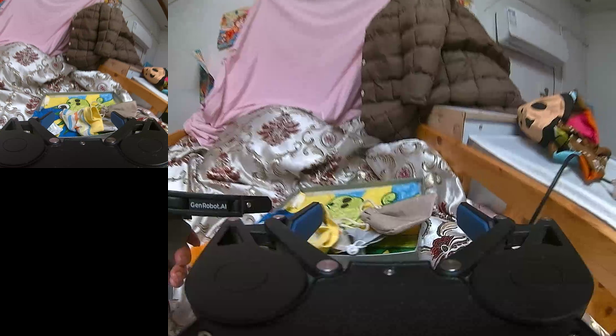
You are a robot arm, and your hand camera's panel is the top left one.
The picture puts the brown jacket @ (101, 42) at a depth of 60.7 centimetres.
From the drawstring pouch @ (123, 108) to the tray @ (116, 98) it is 13.2 centimetres.
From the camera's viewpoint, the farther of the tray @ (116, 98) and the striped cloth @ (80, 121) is the tray.
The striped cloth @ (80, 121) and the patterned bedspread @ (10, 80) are 39.3 centimetres apart.
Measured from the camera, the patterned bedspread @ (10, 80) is 38.2 centimetres away.
